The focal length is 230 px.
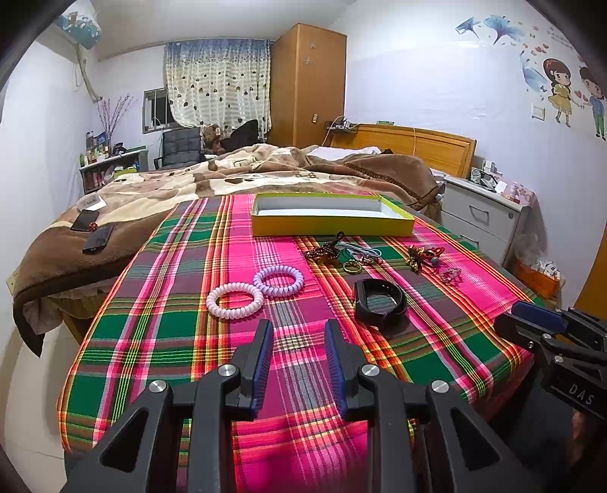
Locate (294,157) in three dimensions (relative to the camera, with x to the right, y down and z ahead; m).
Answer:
(-0.042, -0.721, 1.442)

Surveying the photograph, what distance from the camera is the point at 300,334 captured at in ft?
0.623

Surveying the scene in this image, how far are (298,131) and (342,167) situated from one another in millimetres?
1109

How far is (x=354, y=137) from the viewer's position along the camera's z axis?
73.68 inches

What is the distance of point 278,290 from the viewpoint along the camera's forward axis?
9.15 inches

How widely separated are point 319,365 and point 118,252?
558mm

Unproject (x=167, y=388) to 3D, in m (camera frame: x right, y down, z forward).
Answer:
(-0.045, 0.042, 0.062)

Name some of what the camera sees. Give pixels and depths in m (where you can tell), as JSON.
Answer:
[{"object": "lilac coil", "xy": [278, 280], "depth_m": 0.259}, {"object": "box", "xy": [332, 227], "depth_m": 0.362}, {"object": "black band", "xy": [380, 303]}, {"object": "blanket", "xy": [159, 190]}, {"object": "pale pink coil", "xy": [234, 302], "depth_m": 0.222}, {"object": "cloth", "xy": [163, 326], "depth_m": 0.181}]

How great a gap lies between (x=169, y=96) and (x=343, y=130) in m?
1.962

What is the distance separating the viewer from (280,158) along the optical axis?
138.9cm

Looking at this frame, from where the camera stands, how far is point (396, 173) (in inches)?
39.60

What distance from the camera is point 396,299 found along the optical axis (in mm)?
226

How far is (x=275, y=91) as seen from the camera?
6.853 feet

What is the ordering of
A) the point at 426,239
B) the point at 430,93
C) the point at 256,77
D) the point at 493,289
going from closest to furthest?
1. the point at 493,289
2. the point at 426,239
3. the point at 430,93
4. the point at 256,77

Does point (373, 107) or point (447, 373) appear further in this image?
point (373, 107)

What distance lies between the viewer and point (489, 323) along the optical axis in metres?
0.194

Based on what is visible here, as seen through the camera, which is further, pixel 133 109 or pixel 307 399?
pixel 133 109

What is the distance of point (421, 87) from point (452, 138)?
53.8cm
